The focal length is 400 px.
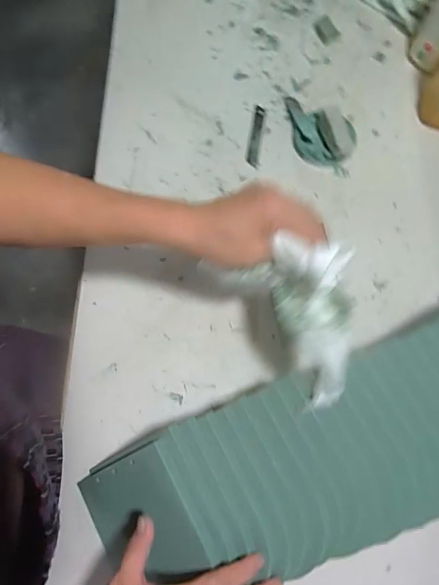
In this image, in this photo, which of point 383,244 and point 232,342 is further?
point 383,244

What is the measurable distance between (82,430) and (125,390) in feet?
0.22

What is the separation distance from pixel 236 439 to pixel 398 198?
41.9cm

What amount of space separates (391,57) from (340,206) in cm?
27.4

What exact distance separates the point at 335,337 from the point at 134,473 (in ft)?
0.77

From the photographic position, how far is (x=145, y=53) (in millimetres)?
628

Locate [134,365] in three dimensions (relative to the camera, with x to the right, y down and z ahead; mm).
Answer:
(-107, 93, 493)

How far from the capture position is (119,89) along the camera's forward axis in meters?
0.61

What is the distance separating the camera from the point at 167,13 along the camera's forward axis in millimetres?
669

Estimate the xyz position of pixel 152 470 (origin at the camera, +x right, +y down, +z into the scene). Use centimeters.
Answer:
(-6.4, 17.1, 36.9)

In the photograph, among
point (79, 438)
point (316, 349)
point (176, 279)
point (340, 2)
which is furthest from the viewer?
point (340, 2)

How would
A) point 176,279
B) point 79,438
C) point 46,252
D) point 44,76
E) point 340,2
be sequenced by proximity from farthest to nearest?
point 44,76 > point 46,252 > point 340,2 > point 176,279 > point 79,438

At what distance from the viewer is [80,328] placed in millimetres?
499

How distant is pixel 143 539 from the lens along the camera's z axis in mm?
325

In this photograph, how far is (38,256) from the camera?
55.21 inches

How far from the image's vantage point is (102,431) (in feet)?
1.52

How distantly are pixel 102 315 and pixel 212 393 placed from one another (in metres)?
0.17

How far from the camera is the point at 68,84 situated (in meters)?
1.79

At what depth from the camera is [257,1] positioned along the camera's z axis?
2.216ft

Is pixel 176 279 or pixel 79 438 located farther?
pixel 176 279

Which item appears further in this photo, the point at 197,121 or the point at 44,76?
the point at 44,76

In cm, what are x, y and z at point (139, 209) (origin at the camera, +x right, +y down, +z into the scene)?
(-7.0, -7.1, 35.6)

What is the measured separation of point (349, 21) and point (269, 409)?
0.63 metres
